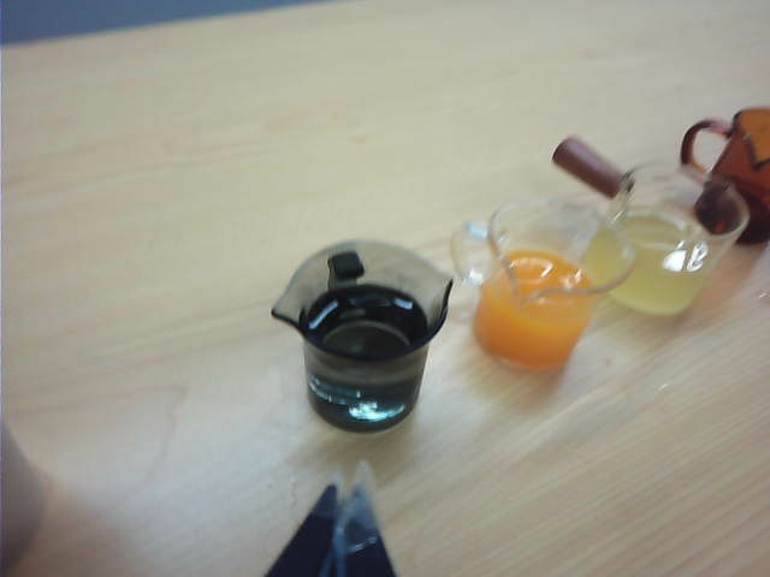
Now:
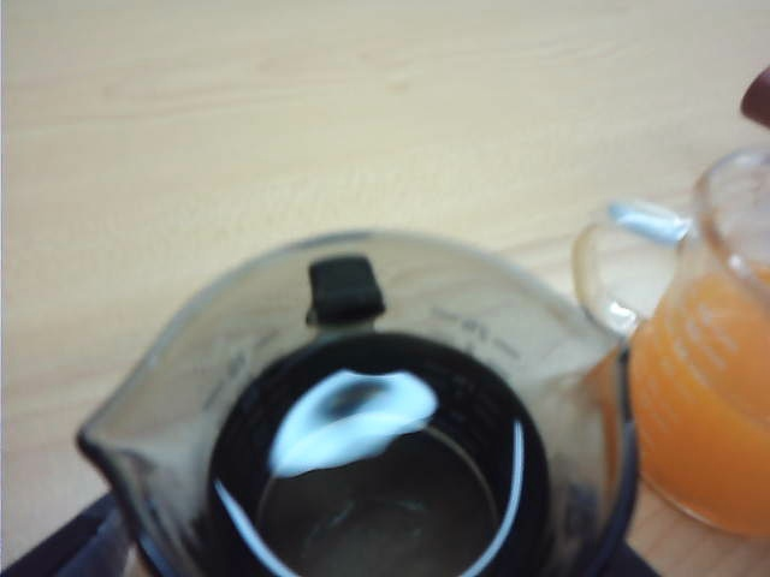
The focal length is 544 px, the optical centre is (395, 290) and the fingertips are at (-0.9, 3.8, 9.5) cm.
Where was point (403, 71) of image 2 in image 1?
[360, 127]
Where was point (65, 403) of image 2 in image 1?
[201, 330]
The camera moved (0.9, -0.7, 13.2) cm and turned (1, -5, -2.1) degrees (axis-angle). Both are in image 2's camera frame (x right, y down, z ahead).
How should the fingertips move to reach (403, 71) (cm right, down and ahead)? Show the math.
Match in image 1: (360, 127)
Lens distortion: small
Corrected for the turn = (360, 127) rotated by (-1, 5, 2.1) degrees = (413, 137)
Parallax in y = 137 - 71 = 66 px
Pixels from centre = 137 - 290 = -153 px
Depth = (focal length * move down - pixels from centre * move ahead) / parallax = (544 * (-0.7) - (-153) * 13.2) / 66 = (-380.8 - (-2019.6)) / 66 = 1638.8 / 66 = 24.8 cm
Right of the camera = (x - centre x) * depth / focal length = (403 - 395) * 24.8 / 544 = 0.4 cm
Down from the camera = (y - centre y) * depth / focal length = (71 - 290) * 24.8 / 544 = -10.0 cm
From the fingertips = (right, down, depth) - fingertips = (0.4, -10.0, 24.8) - (-0.9, 3.8, 9.5) = (1.3, -13.8, 15.3) cm
Between the fingers? no
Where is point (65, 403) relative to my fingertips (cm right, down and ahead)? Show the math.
Match in image 1: (201, 330)
Lens distortion: small
Corrected for the turn = (201, 330) rotated by (-1, 5, 2.1) degrees = (251, 332)
Parallax in x = 251 - 65 = 186 px
Pixels from centre = 251 - 395 = -144 px
Depth = (focal length * move right - pixels from centre * move ahead) / parallax = (544 * 0.9 - (-144) * 13.2) / 186 = (489.6 - (-1900.8)) / 186 = 2390.4 / 186 = 12.9 cm
Right of the camera = (x - centre x) * depth / focal length = (65 - 395) * 12.9 / 544 = -7.8 cm
Down from the camera = (y - centre y) * depth / focal length = (403 - 290) * 12.9 / 544 = 2.7 cm
From the fingertips = (right, down, depth) - fingertips = (-7.8, 2.7, 12.9) - (-0.9, 3.8, 9.5) = (-6.9, -1.1, 3.4) cm
Between the fingers? no
